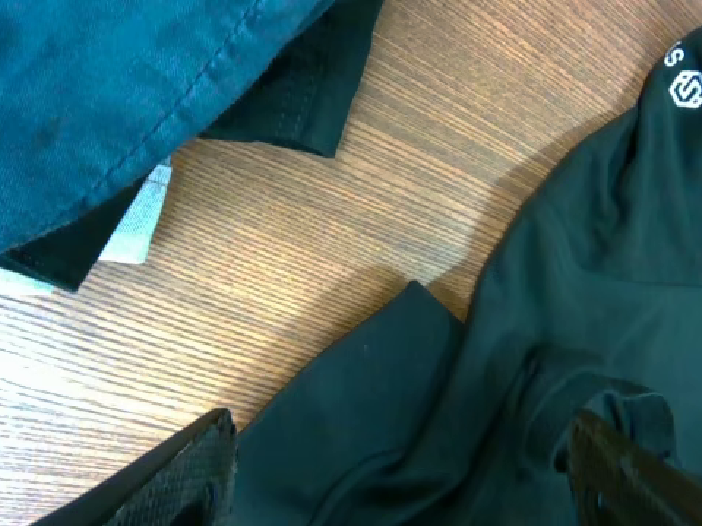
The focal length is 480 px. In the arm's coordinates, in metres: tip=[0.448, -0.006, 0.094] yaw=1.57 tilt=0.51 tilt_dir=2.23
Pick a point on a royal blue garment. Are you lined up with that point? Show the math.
Royal blue garment: at (85, 82)
Going straight down, the gripper lands at: (295, 310)
Offset right in the image: about -0.053 m
Offset up in the image: about 0.067 m
Image right, in the arm's axes = (cos(yaw), sin(yaw)) = (cos(1.57), sin(1.57)) = (0.001, 1.000)
Image up, in the arm's axes = (-sin(yaw), cos(yaw)) = (-1.000, 0.001)
Move = offset right * image right + offset up * image up = -0.053 * (0.001, 1.000) + 0.067 * (-1.000, 0.001) = (-0.067, -0.053) m
New position = tip + move = (0.448, -0.006) + (-0.067, -0.053) = (0.381, -0.059) m
Distance to move = sqrt((-0.067)^2 + (-0.053)^2) = 0.085 m
Lined up (within 0.02 m)? 0.085 >= 0.02, so no
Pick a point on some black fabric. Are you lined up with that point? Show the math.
Black fabric: at (636, 322)
Going straight down, the gripper lands at: (295, 310)
Offset right in the image: about 0.187 m
Offset up in the image: about -0.022 m
Image right, in the arm's axes = (cos(yaw), sin(yaw)) = (cos(1.57), sin(1.57)) = (0.001, 1.000)
Image up, in the arm's axes = (-sin(yaw), cos(yaw)) = (-1.000, 0.001)
Move = offset right * image right + offset up * image up = 0.187 * (0.001, 1.000) + (-0.022) * (-1.000, 0.001) = (0.022, 0.187) m
New position = tip + move = (0.448, -0.006) + (0.022, 0.187) = (0.470, 0.181) m
Distance to move = sqrt(0.022^2 + 0.187^2) = 0.188 m
Lined up (within 0.02 m)? 0.188 >= 0.02, so no
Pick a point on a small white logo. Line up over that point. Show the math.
Small white logo: at (689, 89)
Going straight down, the gripper lands at: (295, 310)
Offset right in the image: about 0.200 m
Offset up in the image: about 0.102 m
Image right, in the arm's axes = (cos(yaw), sin(yaw)) = (cos(1.57), sin(1.57)) = (0.001, 1.000)
Image up, in the arm's axes = (-sin(yaw), cos(yaw)) = (-1.000, 0.001)
Move = offset right * image right + offset up * image up = 0.200 * (0.001, 1.000) + 0.102 * (-1.000, 0.001) = (-0.102, 0.200) m
New position = tip + move = (0.448, -0.006) + (-0.102, 0.200) = (0.346, 0.194) m
Distance to move = sqrt((-0.102)^2 + 0.200^2) = 0.225 m
Already lined up (within 0.02 m)? 0.225 >= 0.02, so no
